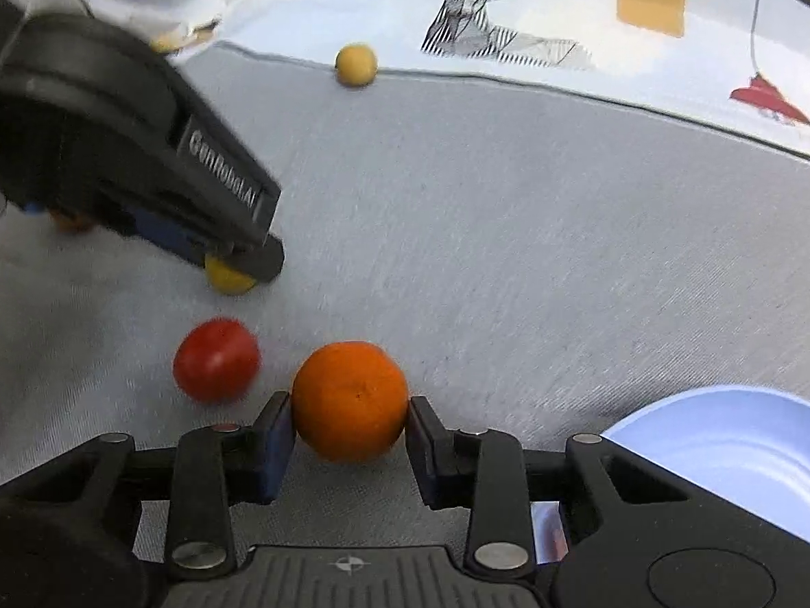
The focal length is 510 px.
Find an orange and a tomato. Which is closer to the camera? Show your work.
Orange: pixel (350, 394), depth ~ 13.1 cm
Tomato: pixel (217, 364), depth ~ 17.9 cm
Comparison: 13.1 < 17.9
Answer: orange
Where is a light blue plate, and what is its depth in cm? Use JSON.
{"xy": [773, 453], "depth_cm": 13.9}
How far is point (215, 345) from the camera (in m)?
0.181
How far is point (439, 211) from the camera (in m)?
0.240
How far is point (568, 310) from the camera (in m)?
0.202
